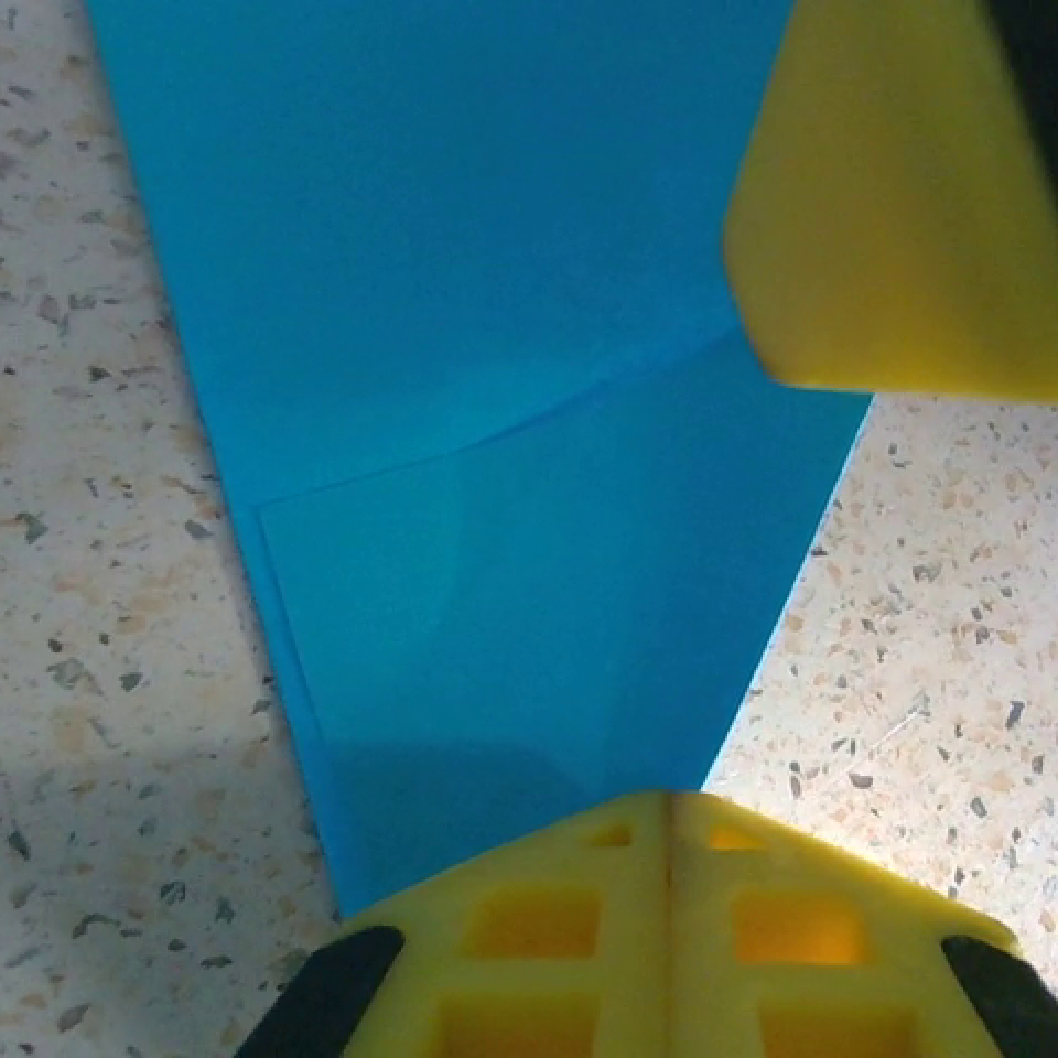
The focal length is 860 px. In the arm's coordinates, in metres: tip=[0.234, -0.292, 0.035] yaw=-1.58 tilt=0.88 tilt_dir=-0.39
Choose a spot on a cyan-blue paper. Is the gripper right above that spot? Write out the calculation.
Cyan-blue paper: at (527, 494)
Going straight down, the gripper lands at: (595, 836)
Error right in the image: about -0.012 m
Error up in the image: about 0.045 m
Image right, in the arm's axes = (cos(yaw), sin(yaw)) = (cos(-1.58), sin(-1.58)) = (-0.009, -1.000)
Image up, in the arm's axes = (-sin(yaw), cos(yaw)) = (1.000, -0.009)
Move = error right * image right + error up * image up = -0.012 * (-0.009, -1.000) + 0.045 * (1.000, -0.009) = (0.045, 0.012) m
Target = tip + move = (0.234, -0.292) + (0.045, 0.012) = (0.279, -0.280) m
Length of the move = sqrt(0.045^2 + 0.012^2) = 0.047 m
Lined up (within 0.02 m)? 0.047 >= 0.02, so no
